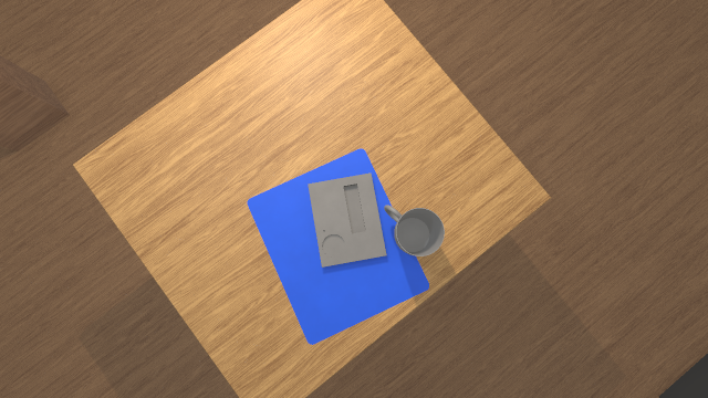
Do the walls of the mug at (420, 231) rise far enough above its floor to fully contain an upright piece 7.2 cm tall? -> Yes.
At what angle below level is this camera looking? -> Around 82°.
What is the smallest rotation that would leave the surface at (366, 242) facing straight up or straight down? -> Around 0°.
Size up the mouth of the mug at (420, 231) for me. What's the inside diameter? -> Around 9.4 cm.
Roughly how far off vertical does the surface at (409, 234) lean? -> Around 90°.
